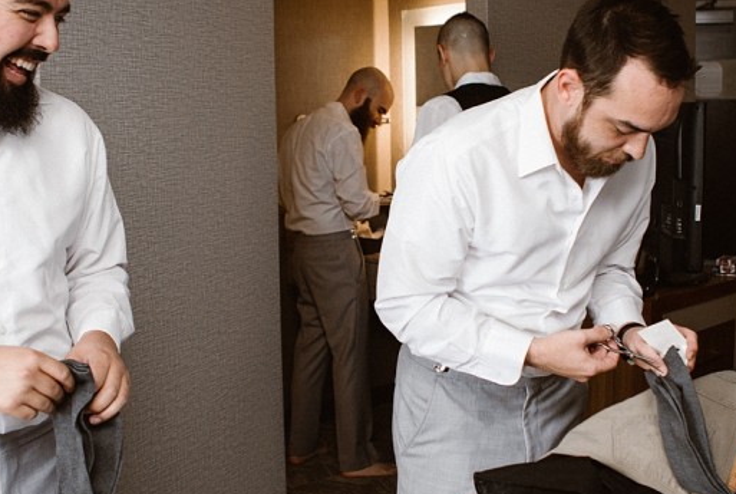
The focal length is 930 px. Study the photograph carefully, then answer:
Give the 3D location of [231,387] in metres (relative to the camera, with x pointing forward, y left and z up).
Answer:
(2.77, 0.40, -0.42)

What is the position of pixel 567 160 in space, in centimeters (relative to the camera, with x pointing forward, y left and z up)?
(185, -40, 17)

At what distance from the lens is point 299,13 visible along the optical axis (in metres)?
4.89

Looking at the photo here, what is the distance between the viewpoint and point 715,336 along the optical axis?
3965mm

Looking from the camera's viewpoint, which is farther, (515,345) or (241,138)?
(241,138)

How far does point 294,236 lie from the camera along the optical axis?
420 centimetres

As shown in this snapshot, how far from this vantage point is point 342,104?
4357 millimetres

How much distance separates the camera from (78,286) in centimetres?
165

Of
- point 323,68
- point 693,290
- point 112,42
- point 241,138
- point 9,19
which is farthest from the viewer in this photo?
point 323,68

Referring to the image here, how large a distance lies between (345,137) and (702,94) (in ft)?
10.5

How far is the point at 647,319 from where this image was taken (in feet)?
11.0

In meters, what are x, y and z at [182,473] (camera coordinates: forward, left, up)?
(2.57, 0.51, -0.62)

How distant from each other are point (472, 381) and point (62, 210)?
87cm

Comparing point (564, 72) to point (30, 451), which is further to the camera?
point (564, 72)

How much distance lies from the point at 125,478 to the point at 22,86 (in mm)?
1227

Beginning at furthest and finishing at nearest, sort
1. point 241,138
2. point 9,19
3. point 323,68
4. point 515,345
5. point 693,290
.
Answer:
point 323,68 → point 693,290 → point 241,138 → point 515,345 → point 9,19

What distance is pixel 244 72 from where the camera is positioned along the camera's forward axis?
2.80 m

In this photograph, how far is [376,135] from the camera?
5432mm

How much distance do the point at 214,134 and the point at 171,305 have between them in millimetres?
512

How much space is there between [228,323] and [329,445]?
1789mm

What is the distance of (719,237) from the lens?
6.38 m

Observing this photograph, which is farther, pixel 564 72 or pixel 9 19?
pixel 564 72

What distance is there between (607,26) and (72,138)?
969 mm
